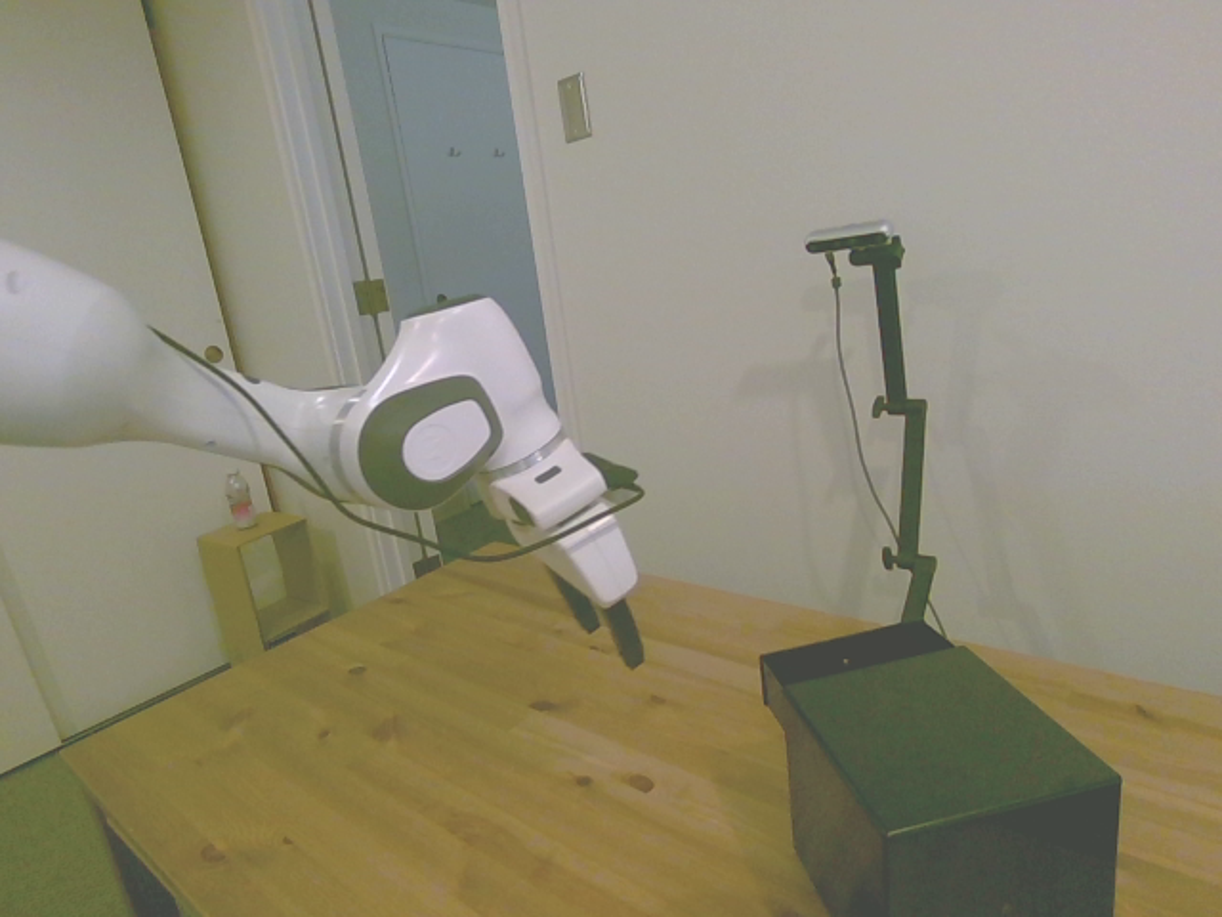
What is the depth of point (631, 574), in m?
0.586
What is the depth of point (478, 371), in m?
0.559
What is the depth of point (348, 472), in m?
0.540
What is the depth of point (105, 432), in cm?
42.6
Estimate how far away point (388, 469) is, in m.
0.512
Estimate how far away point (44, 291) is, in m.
0.380
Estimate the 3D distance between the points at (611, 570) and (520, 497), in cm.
9.1
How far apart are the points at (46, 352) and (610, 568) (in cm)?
37.2
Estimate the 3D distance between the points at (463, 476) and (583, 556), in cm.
11.0
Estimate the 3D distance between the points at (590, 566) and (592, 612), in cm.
18.3
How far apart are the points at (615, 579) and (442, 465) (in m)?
0.160
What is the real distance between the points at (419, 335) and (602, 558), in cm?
21.6
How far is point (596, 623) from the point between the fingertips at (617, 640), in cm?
4.0
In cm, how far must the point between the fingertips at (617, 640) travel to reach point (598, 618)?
4.1
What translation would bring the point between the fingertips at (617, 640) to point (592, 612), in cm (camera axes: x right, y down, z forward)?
-2.4, -2.1, 2.9
